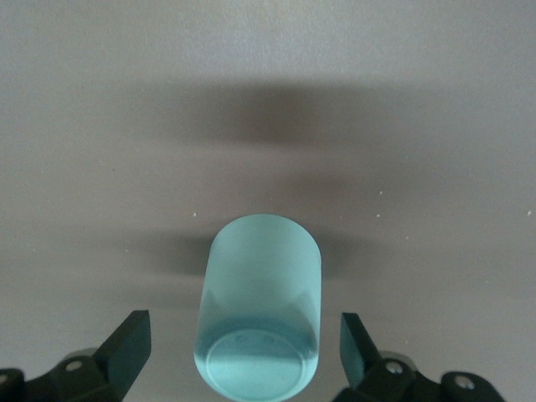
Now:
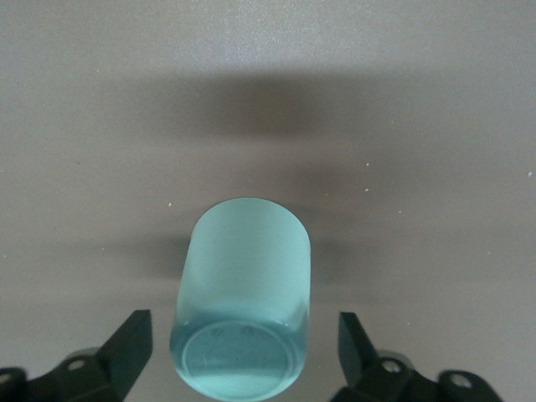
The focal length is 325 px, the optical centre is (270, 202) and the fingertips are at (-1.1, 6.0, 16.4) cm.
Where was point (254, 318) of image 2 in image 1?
[272, 328]
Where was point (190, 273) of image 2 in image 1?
[212, 283]
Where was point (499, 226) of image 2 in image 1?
[498, 248]
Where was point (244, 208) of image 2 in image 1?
[264, 224]
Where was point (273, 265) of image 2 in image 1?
[289, 281]
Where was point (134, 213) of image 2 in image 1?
[159, 219]
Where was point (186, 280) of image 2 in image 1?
[208, 290]
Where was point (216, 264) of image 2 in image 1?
[237, 277]
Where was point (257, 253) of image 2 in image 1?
[276, 269]
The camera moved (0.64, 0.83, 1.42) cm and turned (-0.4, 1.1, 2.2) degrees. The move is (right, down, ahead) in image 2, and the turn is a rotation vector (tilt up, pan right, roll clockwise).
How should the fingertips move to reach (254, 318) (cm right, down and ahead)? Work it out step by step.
In image 1: (272, 328)
Lens distortion: small
With the camera's turn undone = (272, 328) rotated by (0.4, -1.1, -2.2) degrees = (271, 325)
Parallax in x = 271 − 254 = 17 px
Pixels from centre = 271 − 270 = 1 px
Depth = (focal length × move right − pixels from centre × move ahead) ÷ parallax = (325 × 0.64 − 1 × 1.42) ÷ 17 = (208 − 1.42) ÷ 17 = 206.58 ÷ 17 = 12.2 cm
Right of the camera = (x − centre x) × depth ÷ focal length = (254 − 270) × 12.2 ÷ 325 = -0.6 cm
Down from the camera = (y − centre y) × depth ÷ focal length = (318 − 202) × 12.2 ÷ 325 = 4.4 cm
From the fingertips = (right, down, depth) − fingertips = (-0.6, 4.4, 12.2) − (-1.1, 6.0, 16.4) = (0.5, -1.6, -4.2) cm
Between the fingers? no
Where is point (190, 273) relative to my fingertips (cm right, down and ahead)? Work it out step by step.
In image 1: (212, 283)
Lens distortion: small
With the camera's turn undone = (212, 283) rotated by (0.4, -1.1, -2.2) degrees = (209, 283)
Parallax in x = 209 − 190 = 19 px
Pixels from centre = 209 − 270 = -61 px
Depth = (focal length × move right − pixels from centre × move ahead) ÷ parallax = (325 × 0.64 − (-61) × 1.42) ÷ 19 = (208 − (-86.62)) ÷ 19 = 294.62 ÷ 19 = 15.5 cm
Right of the camera = (x − centre x) × depth ÷ focal length = (190 − 270) × 15.5 ÷ 325 = -3.8 cm
Down from the camera = (y − centre y) × depth ÷ focal length = (273 − 202) × 15.5 ÷ 325 = 3.4 cm
From the fingertips = (right, down, depth) − fingertips = (-3.8, 3.4, 15.5) − (-1.1, 6.0, 16.4) = (-2.7, -2.6, -0.9) cm
Between the fingers? no
